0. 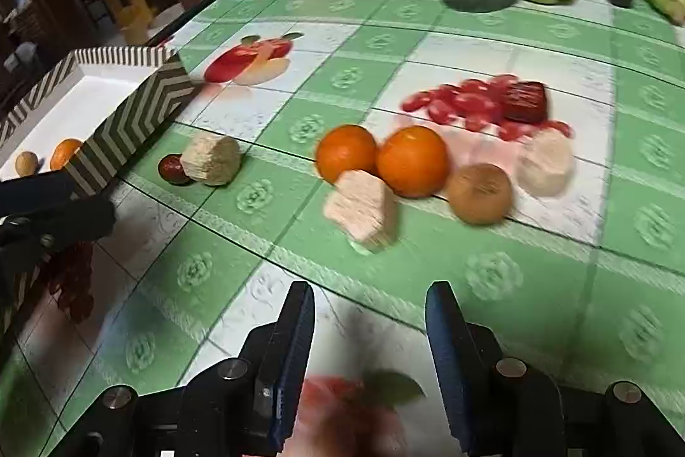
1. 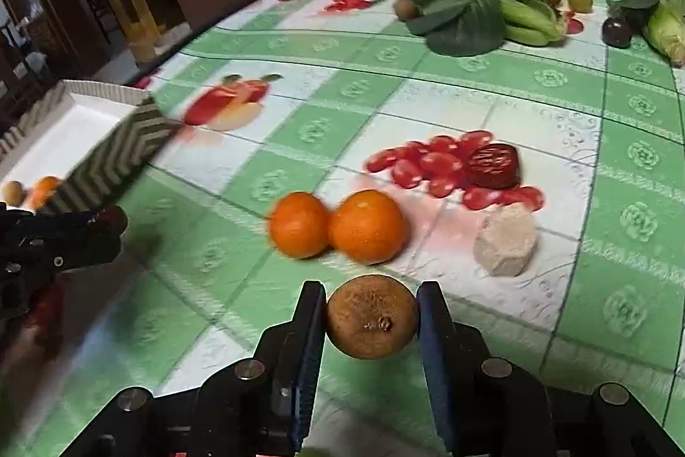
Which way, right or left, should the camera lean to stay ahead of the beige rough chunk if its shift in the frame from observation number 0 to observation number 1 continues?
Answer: Right.
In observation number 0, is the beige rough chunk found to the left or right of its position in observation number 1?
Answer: Left.
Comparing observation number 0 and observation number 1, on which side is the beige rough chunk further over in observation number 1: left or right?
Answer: Right.
